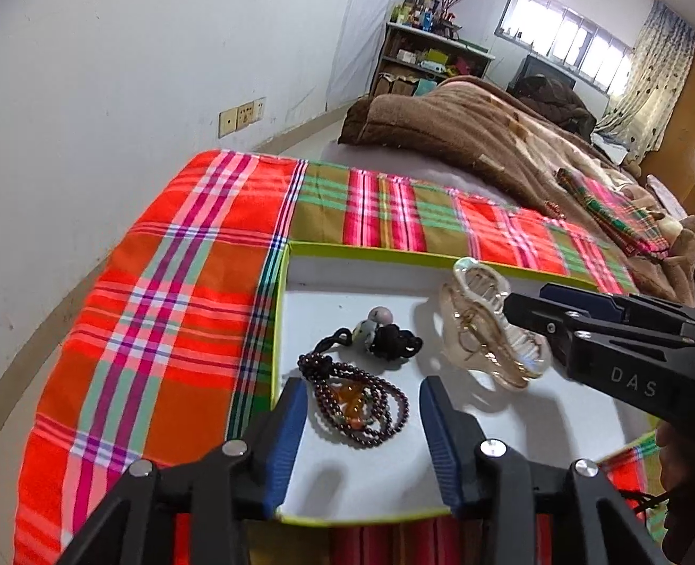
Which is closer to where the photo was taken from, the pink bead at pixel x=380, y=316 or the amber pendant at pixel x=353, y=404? amber pendant
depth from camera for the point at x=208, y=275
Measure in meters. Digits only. 0.199
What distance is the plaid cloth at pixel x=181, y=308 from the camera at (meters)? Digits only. 0.180
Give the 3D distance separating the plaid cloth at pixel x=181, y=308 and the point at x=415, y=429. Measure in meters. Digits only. 0.152
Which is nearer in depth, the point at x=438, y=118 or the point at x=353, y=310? point at x=353, y=310
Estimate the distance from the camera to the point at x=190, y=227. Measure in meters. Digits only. 0.226
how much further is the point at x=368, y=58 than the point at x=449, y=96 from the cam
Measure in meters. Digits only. 0.958
